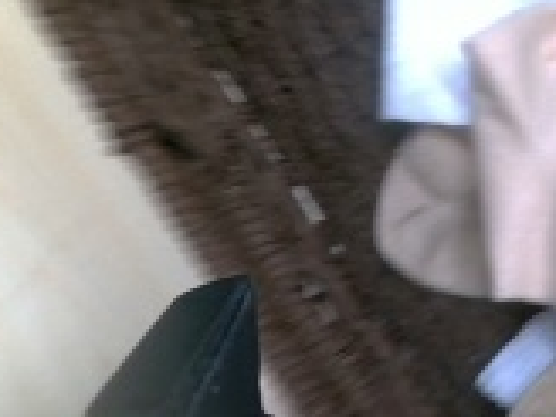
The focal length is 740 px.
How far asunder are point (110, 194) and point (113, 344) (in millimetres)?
57

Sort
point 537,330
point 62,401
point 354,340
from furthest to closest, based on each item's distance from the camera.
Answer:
point 62,401
point 537,330
point 354,340

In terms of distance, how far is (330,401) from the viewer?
167 millimetres

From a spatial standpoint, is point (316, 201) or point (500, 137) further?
point (316, 201)

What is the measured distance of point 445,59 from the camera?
248 millimetres

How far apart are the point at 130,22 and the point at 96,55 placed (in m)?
0.036

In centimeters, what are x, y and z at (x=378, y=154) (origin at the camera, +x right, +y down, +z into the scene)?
(3.7, -1.9, 26.7)

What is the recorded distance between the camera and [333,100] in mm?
273

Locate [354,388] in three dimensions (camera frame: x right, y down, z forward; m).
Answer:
(0.020, 0.047, 0.187)

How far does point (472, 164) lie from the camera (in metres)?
0.245

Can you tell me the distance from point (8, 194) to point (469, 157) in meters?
0.178

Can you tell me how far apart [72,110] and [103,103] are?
0.441ft

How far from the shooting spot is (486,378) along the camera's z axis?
236 mm

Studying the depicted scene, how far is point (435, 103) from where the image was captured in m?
0.244

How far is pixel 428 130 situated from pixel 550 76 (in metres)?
0.047

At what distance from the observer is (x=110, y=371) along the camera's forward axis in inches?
11.32

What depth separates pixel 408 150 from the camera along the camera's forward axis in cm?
25.5

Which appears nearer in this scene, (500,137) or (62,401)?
(500,137)

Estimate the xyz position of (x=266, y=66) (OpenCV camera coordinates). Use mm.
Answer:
(-3, -52, 281)

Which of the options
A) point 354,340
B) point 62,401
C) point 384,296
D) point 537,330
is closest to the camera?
point 354,340

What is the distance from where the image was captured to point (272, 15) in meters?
0.283

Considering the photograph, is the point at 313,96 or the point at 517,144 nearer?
the point at 517,144

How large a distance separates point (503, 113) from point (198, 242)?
10.5 cm
